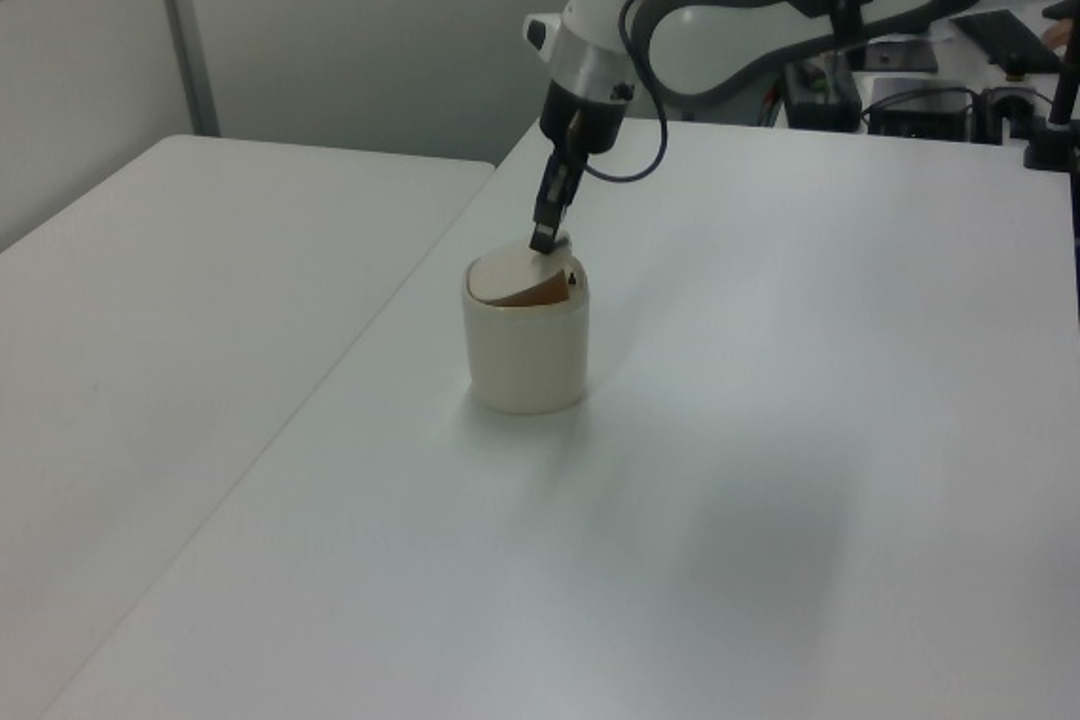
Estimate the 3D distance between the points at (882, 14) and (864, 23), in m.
0.013
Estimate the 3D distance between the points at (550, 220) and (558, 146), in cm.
8.0
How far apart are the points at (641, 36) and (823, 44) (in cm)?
13.7
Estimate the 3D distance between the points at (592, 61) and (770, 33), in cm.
18.4
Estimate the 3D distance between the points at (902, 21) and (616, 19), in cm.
24.0
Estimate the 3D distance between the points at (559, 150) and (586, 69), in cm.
8.5
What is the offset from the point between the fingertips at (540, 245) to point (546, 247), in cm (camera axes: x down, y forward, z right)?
0.4, -1.4, 0.5
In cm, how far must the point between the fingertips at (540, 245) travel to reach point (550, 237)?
2.0
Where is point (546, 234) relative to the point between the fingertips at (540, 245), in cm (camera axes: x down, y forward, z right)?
-0.7, -2.7, 0.4
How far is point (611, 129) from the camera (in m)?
1.055
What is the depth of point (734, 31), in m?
0.863
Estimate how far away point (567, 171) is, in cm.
107.2
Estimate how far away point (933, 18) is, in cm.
83.2
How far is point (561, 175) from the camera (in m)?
1.075
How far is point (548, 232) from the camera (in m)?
1.146
